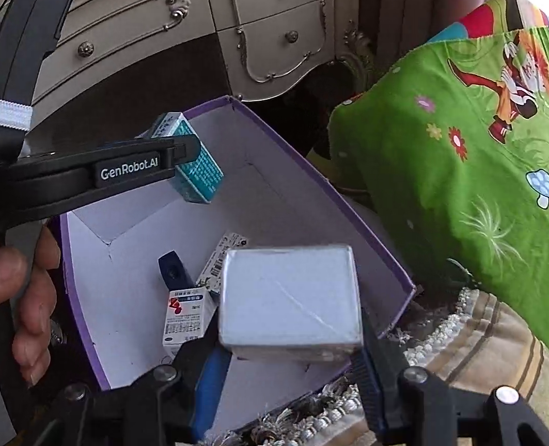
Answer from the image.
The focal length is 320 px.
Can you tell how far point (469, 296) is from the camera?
20.8 cm
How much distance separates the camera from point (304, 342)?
8.7 cm
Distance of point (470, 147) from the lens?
27.4 cm
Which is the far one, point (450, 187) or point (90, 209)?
point (90, 209)
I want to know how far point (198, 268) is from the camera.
36.6 cm
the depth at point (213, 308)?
30.2 cm
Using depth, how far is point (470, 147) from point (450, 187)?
6.9 cm
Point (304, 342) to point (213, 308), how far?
23.1 cm
